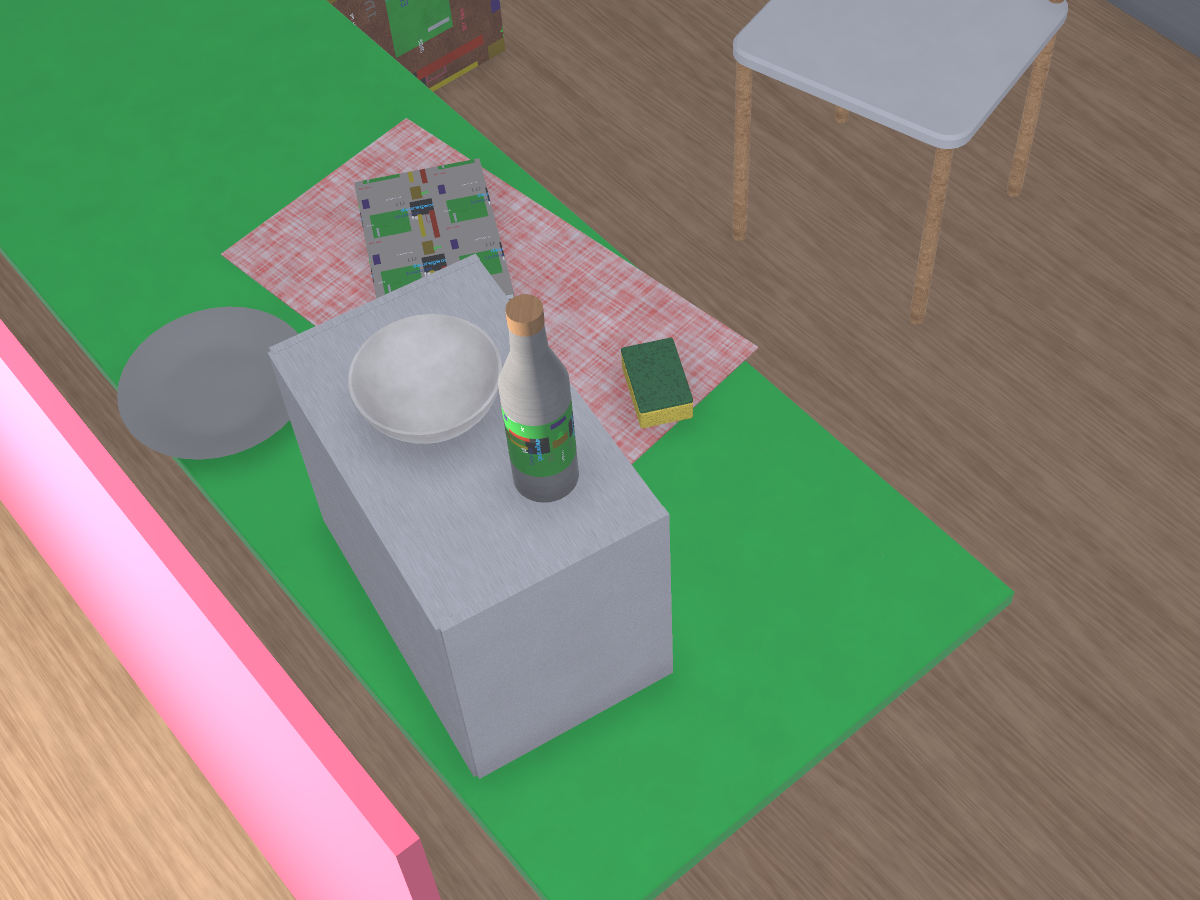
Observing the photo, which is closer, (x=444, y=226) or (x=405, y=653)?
(x=405, y=653)

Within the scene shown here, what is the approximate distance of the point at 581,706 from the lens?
1642 mm

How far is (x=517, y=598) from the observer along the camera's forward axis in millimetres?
1424

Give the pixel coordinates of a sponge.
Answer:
[657, 382]

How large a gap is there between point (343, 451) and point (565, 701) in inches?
13.14

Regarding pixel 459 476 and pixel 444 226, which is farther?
pixel 444 226

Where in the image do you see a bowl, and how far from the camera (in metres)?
(425, 378), 1.556 metres

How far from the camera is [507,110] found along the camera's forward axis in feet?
10.999

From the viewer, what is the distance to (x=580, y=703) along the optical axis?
1636 mm

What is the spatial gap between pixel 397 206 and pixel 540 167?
119.3cm

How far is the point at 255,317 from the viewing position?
1.988m

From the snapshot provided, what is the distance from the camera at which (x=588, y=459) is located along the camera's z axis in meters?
1.498

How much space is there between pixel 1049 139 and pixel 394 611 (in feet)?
6.873

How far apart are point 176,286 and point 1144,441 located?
1.647 meters

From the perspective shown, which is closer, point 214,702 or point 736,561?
point 214,702

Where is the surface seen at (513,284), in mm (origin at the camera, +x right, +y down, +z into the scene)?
(-106, -204, 2022)

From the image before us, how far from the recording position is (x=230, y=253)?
6.808ft

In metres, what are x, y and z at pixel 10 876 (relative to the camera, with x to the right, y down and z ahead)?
(-0.874, 0.632, 2.435)

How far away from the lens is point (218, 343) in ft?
6.509
